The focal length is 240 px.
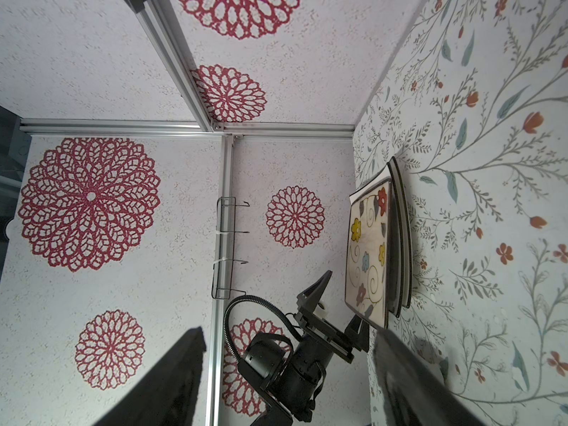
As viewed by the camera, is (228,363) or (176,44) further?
(228,363)

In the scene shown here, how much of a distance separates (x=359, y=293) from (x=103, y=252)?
660 millimetres

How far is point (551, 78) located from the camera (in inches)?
6.70

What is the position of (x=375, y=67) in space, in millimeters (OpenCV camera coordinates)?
(195, -287, 492)

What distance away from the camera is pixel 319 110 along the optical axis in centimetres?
63.2

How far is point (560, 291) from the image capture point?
167mm

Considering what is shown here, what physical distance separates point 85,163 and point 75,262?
26.1 cm

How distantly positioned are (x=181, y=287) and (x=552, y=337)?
0.668m

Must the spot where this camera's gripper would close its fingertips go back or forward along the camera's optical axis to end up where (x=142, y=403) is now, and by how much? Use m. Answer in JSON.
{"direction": "back", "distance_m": 0.034}

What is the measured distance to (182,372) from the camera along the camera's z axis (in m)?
0.079

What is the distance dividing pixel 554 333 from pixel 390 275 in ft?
0.579

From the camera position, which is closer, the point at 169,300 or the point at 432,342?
the point at 432,342

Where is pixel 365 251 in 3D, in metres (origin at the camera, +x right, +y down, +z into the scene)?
(0.145, 0.065, 0.421)

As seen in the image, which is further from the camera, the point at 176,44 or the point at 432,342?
the point at 176,44

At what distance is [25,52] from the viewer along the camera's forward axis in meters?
0.470

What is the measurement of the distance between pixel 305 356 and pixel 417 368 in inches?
14.16

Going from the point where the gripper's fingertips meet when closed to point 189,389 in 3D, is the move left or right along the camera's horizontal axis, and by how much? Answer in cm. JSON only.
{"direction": "left", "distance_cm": 3.4}

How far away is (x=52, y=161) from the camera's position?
0.698 meters

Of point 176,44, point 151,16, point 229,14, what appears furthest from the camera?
point 176,44

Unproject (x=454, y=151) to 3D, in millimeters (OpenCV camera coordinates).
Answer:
(199, -67, 269)

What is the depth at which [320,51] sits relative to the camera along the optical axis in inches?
18.11

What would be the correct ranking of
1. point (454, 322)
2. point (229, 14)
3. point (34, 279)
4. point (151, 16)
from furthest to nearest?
point (34, 279) > point (229, 14) > point (151, 16) > point (454, 322)

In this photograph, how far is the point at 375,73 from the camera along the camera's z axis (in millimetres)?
505

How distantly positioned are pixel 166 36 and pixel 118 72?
0.197 metres

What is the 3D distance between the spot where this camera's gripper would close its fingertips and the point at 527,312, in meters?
0.222

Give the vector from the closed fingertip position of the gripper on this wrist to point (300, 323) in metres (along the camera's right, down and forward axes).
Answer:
(0.026, 0.120, 0.296)

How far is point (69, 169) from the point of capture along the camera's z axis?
0.694 m
